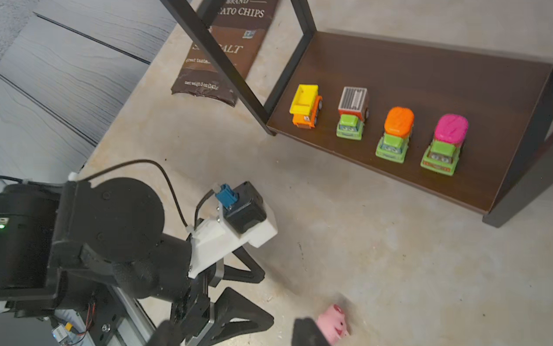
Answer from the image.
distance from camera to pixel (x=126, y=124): 61.5 cm
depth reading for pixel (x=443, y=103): 35.5 cm
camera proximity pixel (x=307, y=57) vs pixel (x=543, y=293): Pixel (x=543, y=293)
